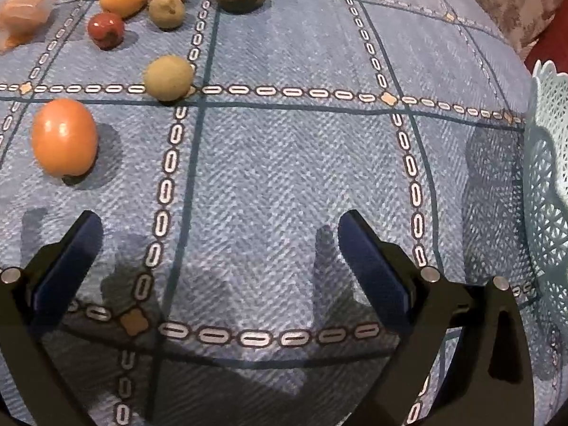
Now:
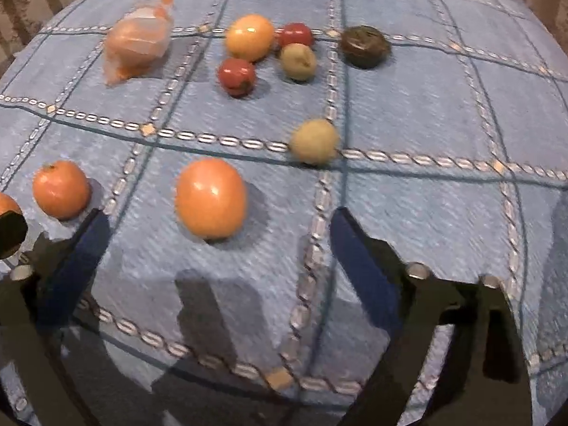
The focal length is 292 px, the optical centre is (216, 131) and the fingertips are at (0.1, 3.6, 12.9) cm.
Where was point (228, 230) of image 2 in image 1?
[77, 167]
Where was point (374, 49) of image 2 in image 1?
out of view
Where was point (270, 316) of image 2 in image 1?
[122, 254]
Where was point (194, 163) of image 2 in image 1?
[46, 104]
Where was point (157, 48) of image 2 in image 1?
[38, 12]
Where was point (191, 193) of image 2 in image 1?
[42, 135]
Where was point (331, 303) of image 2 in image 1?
[186, 240]
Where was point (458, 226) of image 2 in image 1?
[336, 156]
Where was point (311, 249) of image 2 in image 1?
[163, 183]
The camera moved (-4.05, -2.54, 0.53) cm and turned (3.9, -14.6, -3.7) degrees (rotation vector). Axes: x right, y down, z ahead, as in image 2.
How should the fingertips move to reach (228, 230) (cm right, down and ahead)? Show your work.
Match in image 1: (77, 167)
Lens distortion: too large to triangulate
Depth: about 13.6 cm
Right of the camera: about 0.6 cm
Down from the camera: about 4.8 cm
From the fingertips = (right, down, depth) - fingertips = (0.6, 4.8, 13.6) - (0.1, 3.6, 12.9) = (0.5, 1.2, 0.7) cm
Would closing now pinch that exact spot? maybe
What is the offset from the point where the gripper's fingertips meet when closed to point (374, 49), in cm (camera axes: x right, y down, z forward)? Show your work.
Match in image 1: out of view, so can't triangulate
Depth: about 19.3 cm
Right of the camera: about 12.1 cm
Down from the camera: about -6.3 cm
From the fingertips = (right, down, depth) - fingertips = (12.1, -6.3, 19.3) - (0.1, 3.6, 12.9) = (12.0, -9.9, 6.4) cm
Would closing now pinch that exact spot? no
